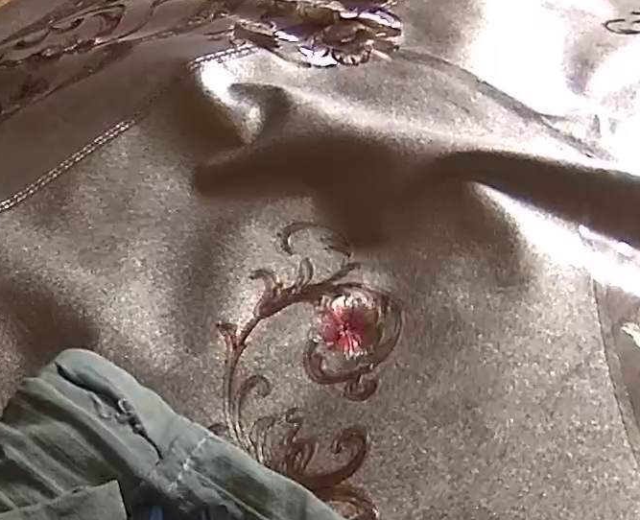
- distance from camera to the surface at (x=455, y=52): 32.3cm
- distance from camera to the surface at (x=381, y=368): 19.4cm
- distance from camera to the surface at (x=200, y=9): 35.7cm
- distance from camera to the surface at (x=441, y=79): 30.2cm
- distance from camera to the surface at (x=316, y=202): 24.3cm
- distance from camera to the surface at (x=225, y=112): 27.7cm
